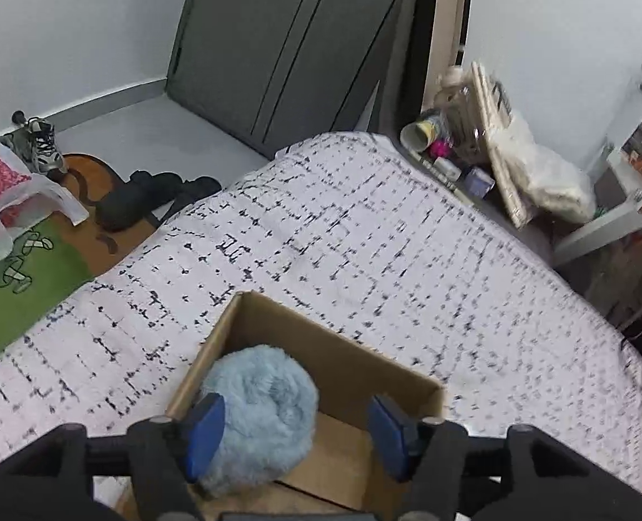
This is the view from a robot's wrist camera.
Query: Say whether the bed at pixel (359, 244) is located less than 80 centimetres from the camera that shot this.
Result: Yes.
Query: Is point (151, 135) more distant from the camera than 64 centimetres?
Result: Yes.
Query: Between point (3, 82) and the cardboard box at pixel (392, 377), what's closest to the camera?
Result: The cardboard box at pixel (392, 377).
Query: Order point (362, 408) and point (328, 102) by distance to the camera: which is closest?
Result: Point (362, 408).
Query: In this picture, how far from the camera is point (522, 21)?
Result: 84.0 centimetres.
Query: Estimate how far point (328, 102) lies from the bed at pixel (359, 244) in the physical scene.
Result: 88.9 centimetres.
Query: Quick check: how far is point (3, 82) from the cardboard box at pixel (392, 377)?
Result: 123.2 centimetres.
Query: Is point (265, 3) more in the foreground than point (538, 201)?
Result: No.
